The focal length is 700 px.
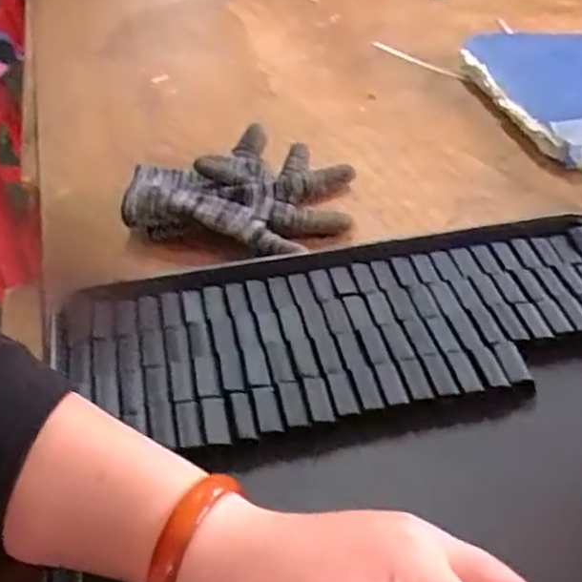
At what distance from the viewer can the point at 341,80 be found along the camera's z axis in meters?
0.77

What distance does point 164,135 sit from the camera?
67.8 centimetres

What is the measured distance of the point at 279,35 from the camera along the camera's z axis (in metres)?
0.86

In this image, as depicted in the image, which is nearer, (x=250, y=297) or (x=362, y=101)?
(x=250, y=297)

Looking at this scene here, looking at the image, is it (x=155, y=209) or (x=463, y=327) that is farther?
(x=155, y=209)

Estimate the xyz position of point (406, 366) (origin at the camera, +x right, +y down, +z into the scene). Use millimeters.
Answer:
(70, 46, 426)

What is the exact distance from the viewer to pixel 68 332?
0.45 meters

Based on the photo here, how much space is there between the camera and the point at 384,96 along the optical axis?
0.73m

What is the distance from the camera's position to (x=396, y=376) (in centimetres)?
41.9

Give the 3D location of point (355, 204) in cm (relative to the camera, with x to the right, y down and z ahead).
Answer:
(5.4, -7.2, 58.6)

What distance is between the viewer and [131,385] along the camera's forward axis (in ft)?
1.38

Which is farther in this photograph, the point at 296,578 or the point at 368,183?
the point at 368,183

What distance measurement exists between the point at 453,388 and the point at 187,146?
36.8 cm

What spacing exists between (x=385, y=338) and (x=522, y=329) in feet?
0.28

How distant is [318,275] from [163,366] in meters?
0.13

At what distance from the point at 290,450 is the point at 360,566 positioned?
138 mm

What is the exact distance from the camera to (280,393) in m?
0.41

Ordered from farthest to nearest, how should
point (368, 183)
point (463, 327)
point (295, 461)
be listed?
point (368, 183), point (463, 327), point (295, 461)

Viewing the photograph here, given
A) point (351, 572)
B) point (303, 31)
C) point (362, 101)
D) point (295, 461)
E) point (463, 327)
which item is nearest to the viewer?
point (351, 572)

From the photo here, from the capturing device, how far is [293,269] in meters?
0.49

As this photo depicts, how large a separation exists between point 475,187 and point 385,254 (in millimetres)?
148

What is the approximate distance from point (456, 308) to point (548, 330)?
0.191ft

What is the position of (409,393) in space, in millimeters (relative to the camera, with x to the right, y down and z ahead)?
(69, 60, 409)
